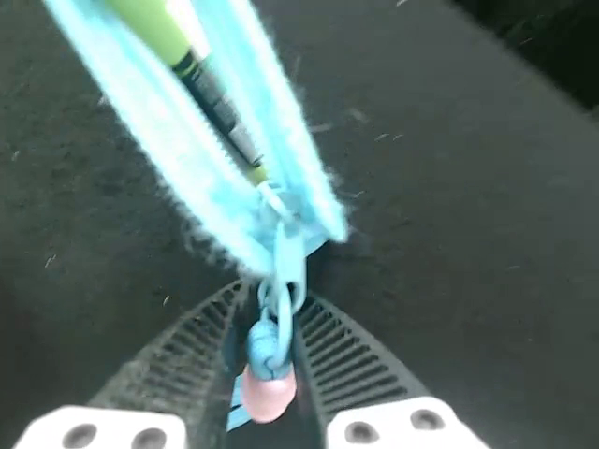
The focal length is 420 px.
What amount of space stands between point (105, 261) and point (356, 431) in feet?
0.632

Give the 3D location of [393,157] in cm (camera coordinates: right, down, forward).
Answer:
(6.1, -4.7, 29.7)

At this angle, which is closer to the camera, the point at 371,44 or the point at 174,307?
the point at 174,307

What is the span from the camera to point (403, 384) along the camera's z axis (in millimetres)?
86

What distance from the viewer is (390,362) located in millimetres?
93

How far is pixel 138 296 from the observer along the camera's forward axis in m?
0.224

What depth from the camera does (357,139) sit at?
29.9 centimetres

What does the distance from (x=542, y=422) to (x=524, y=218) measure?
13.3 centimetres

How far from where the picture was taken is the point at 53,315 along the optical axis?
212 millimetres

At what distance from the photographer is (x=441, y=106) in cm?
33.1

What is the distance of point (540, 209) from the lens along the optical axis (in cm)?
30.7

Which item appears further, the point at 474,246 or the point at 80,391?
the point at 474,246

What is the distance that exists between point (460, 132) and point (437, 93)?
3.9cm

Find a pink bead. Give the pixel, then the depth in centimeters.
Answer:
(268, 392), 12.0 centimeters

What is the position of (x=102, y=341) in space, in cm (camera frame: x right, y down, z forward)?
(-10.3, 5.9, 21.2)

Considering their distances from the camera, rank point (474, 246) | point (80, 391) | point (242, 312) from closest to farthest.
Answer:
point (242, 312) < point (80, 391) < point (474, 246)

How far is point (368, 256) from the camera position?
25.9cm

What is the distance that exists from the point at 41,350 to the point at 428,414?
0.199 meters
